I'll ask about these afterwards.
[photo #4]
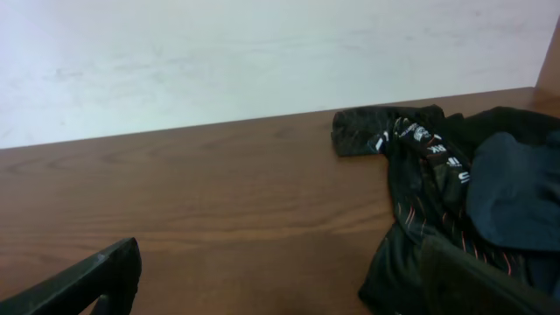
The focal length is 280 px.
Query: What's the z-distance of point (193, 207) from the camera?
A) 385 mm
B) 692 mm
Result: A
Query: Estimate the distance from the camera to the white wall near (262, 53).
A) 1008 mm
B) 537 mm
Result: B
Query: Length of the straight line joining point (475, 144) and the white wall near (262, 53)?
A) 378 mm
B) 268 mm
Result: A
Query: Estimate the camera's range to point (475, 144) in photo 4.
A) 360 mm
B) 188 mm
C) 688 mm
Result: A
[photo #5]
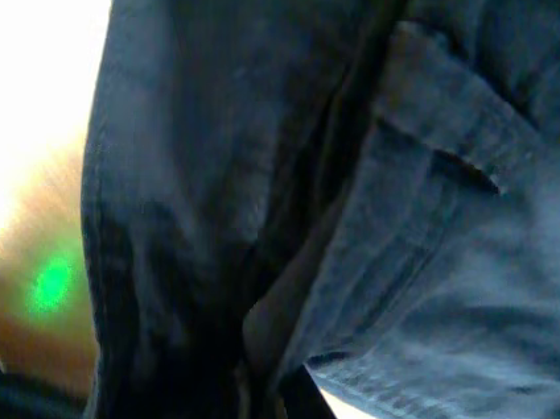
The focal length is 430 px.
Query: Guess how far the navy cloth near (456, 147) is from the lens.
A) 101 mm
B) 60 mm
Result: A
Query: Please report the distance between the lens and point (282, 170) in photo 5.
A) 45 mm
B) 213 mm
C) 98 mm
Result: C
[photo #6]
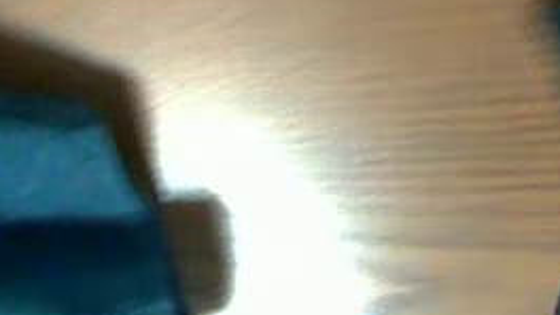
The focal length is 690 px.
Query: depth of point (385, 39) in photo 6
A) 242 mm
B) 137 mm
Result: A
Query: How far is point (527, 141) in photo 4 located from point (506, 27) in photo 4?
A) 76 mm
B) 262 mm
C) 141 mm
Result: B
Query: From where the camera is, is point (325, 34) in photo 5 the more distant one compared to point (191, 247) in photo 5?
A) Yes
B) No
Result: B
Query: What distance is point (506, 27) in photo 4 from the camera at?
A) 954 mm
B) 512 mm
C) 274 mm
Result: B
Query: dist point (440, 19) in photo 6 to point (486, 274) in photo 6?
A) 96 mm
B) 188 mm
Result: A
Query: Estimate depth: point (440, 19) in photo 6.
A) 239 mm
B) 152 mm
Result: A
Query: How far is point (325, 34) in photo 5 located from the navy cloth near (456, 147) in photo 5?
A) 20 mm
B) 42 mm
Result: B
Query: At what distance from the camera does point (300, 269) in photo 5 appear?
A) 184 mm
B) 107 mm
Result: B
